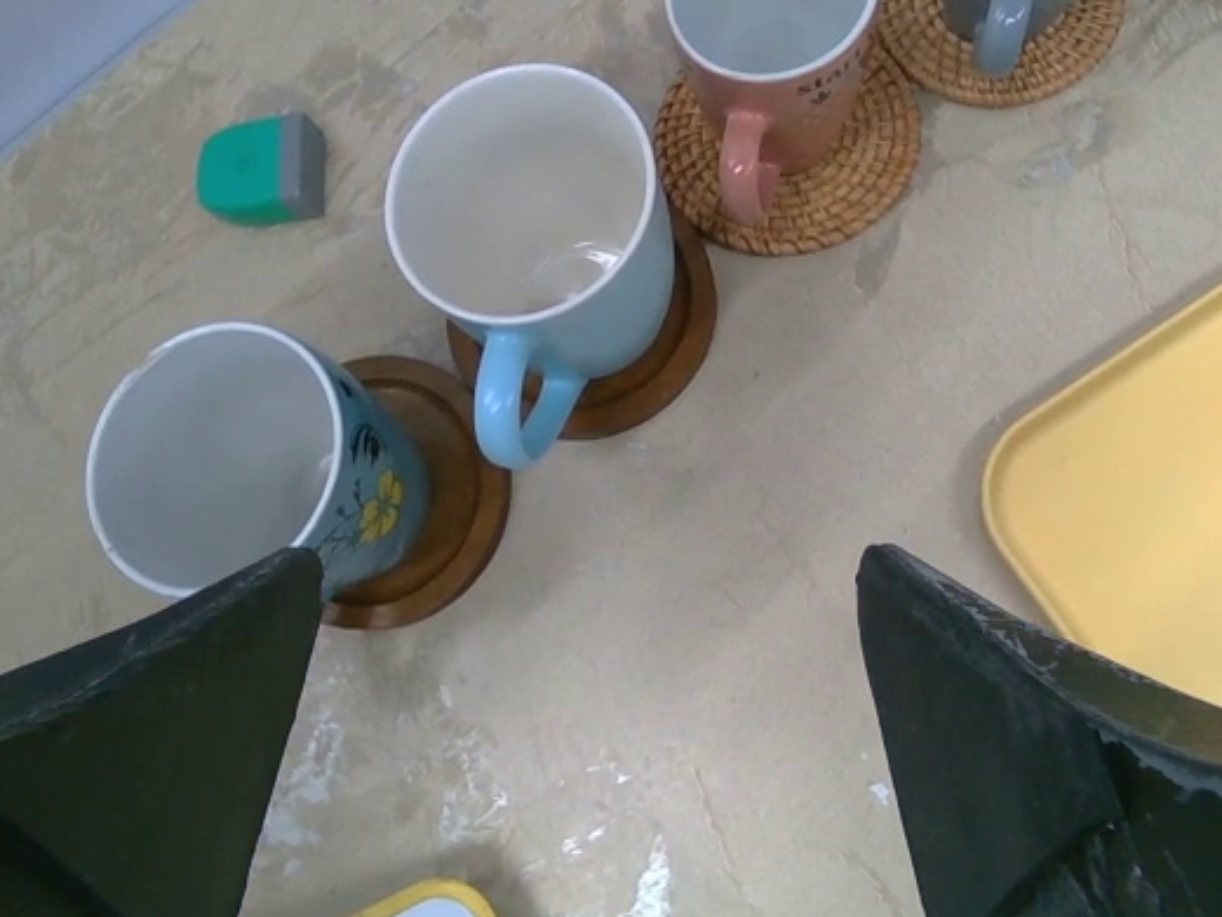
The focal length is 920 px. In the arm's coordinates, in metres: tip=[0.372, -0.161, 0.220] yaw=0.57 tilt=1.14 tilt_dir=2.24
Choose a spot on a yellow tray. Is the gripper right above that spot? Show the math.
Yellow tray: at (1180, 506)
Spot straight below the gripper: (719, 637)
Offset right in the picture ~ 0.163 m
Offset up in the picture ~ 0.041 m
Picture right, in the arm's axes = (cos(yaw), sin(yaw)) = (cos(0.57), sin(0.57)) = (0.842, 0.540)
Picture up, in the arm's axes = (-sin(yaw), cos(yaw)) = (-0.540, 0.842)
Move = offset right * picture right + offset up * picture up = 0.163 * (0.842, 0.540) + 0.041 * (-0.540, 0.842) = (0.115, 0.123) m
New position = tip + move = (0.372, -0.161) + (0.115, 0.123) = (0.487, -0.038) m
Distance to move = sqrt(0.115**2 + 0.123**2) = 0.168 m
Lined up (within 0.02 m)? 0.168 >= 0.02, so no
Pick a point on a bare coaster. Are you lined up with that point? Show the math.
Bare coaster: at (920, 41)
Spot straight below the gripper: (719, 637)
Offset right in the picture ~ 0.092 m
Offset up in the picture ~ 0.234 m
Picture right, in the arm's axes = (cos(yaw), sin(yaw)) = (cos(0.57), sin(0.57)) = (0.842, 0.540)
Picture up, in the arm's axes = (-sin(yaw), cos(yaw)) = (-0.540, 0.842)
Move = offset right * picture right + offset up * picture up = 0.092 * (0.842, 0.540) + 0.234 * (-0.540, 0.842) = (-0.049, 0.247) m
New position = tip + move = (0.372, -0.161) + (-0.049, 0.247) = (0.323, 0.086) m
Distance to move = sqrt((-0.049)**2 + 0.247**2) = 0.252 m
Lined up (within 0.02 m)? 0.252 >= 0.02, so no
